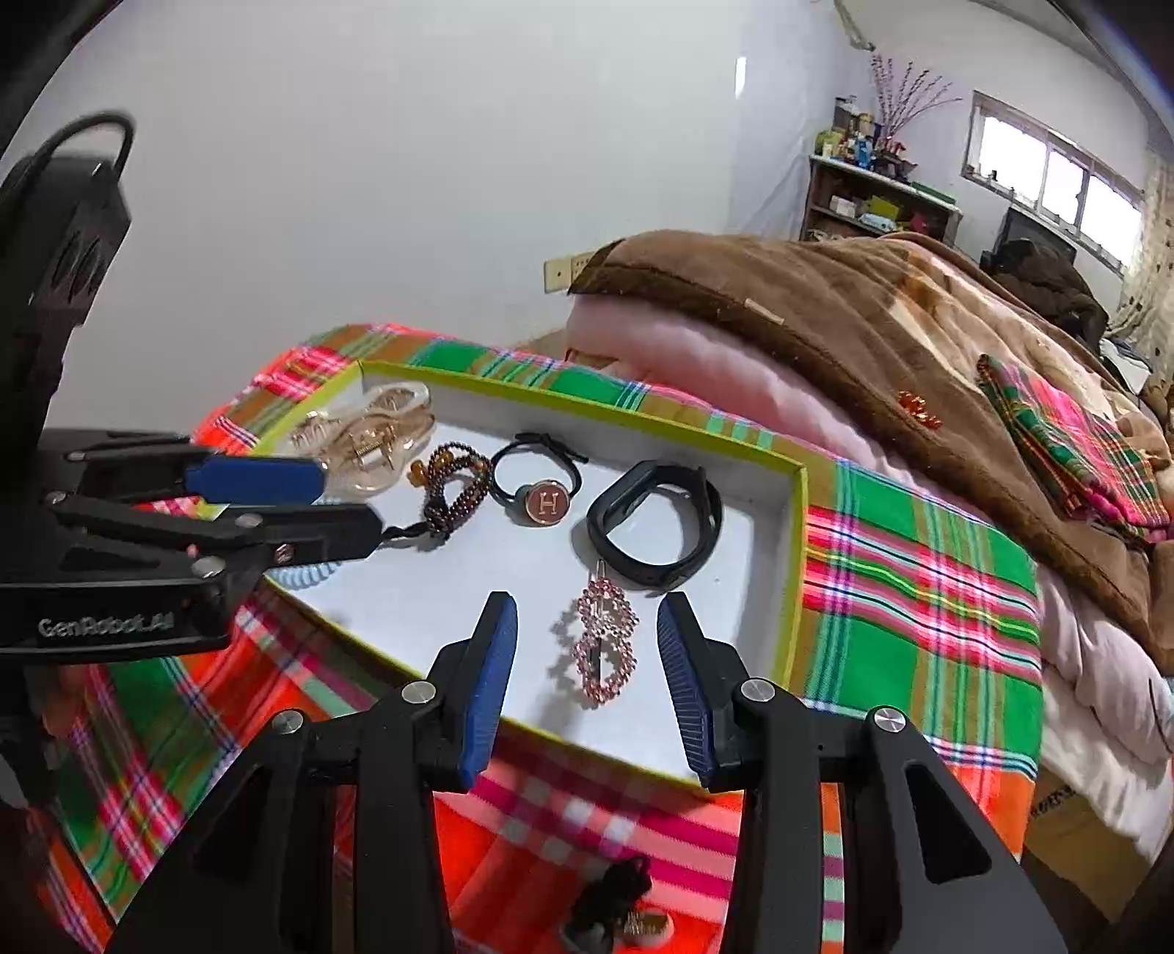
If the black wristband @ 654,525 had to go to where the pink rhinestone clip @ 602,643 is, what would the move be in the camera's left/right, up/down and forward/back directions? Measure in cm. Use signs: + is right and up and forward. -2.6, -4.3, -4.2
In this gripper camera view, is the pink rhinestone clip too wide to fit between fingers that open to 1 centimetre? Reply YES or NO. YES
